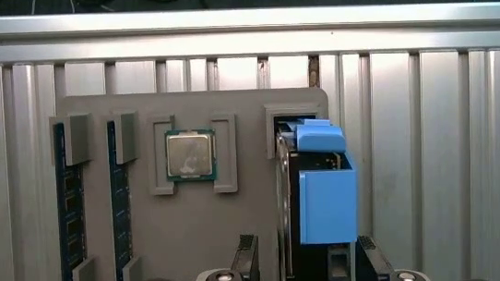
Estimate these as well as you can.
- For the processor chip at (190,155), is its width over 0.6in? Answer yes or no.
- yes
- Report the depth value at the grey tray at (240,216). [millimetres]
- Roughly 281mm.
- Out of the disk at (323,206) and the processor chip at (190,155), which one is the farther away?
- Looks like the processor chip.
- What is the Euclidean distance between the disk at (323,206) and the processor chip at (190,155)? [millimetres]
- Approximately 161mm.
